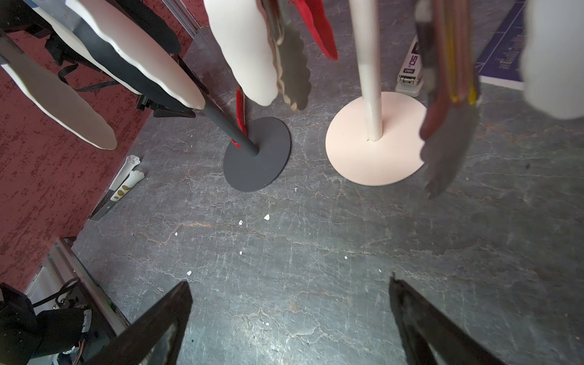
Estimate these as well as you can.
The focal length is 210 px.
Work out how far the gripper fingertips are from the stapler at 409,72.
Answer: 296 millimetres in a straight line.
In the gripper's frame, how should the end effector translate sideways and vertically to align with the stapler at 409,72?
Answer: Move 157 millimetres right and 84 millimetres up.
